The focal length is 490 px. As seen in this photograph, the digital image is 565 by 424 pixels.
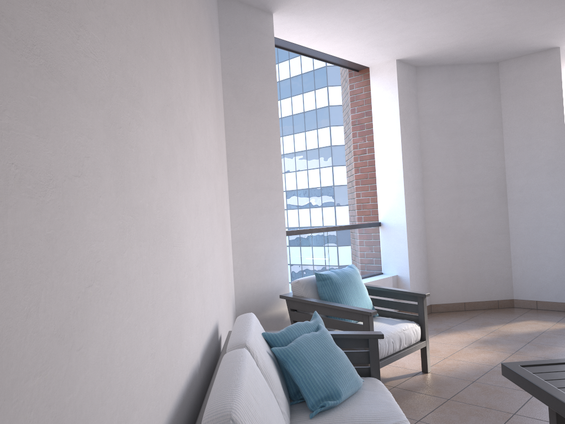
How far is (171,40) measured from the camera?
1.64 meters

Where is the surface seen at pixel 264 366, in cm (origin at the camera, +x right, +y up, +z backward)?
(-7, -60, -191)

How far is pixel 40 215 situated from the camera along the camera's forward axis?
62cm

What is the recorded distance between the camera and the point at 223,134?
3.42 m

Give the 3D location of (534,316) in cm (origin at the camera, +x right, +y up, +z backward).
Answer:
(272, -112, -528)

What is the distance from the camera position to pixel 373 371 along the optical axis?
2.54m

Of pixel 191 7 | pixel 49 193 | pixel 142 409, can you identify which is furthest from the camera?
pixel 191 7

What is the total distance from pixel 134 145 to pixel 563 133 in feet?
18.0

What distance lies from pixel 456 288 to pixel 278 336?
4.08m

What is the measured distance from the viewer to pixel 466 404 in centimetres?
304

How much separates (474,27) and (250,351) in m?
4.03

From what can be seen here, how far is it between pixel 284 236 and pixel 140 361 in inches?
117

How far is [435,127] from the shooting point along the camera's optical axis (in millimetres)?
5762

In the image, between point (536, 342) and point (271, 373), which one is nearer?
point (271, 373)

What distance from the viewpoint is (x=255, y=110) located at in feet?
12.6

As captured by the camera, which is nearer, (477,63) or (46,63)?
(46,63)

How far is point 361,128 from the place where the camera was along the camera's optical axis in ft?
19.0

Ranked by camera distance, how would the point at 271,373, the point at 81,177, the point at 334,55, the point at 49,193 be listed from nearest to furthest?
the point at 49,193, the point at 81,177, the point at 271,373, the point at 334,55

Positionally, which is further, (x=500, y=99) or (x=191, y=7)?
(x=500, y=99)

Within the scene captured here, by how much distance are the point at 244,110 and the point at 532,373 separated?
8.46 ft

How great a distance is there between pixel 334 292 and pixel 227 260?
901 mm

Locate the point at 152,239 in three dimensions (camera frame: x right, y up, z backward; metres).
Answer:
(-0.32, -0.07, -1.20)

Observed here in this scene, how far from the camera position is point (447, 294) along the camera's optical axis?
5.75 metres
